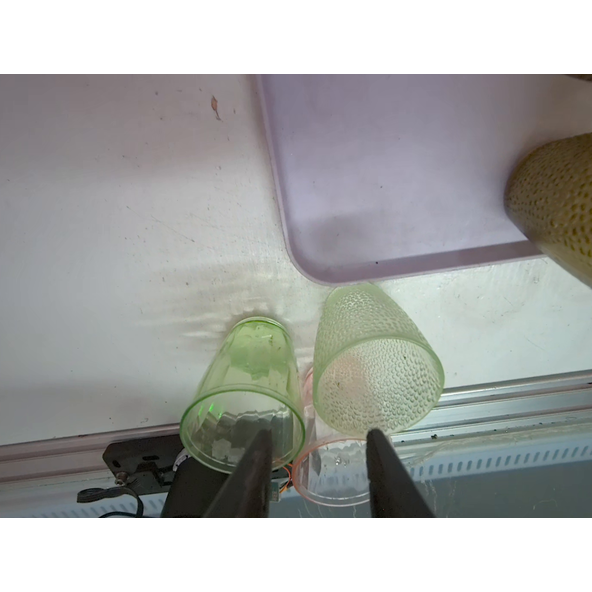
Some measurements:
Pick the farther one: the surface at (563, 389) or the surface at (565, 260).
The surface at (563, 389)
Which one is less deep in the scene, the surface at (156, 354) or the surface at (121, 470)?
The surface at (156, 354)
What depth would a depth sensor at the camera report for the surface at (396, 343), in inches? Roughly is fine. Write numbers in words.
Six inches
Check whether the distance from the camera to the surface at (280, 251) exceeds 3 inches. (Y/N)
Y
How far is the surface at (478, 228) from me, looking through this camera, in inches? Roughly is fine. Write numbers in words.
Seven inches
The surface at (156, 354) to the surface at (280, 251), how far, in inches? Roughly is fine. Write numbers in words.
Five inches
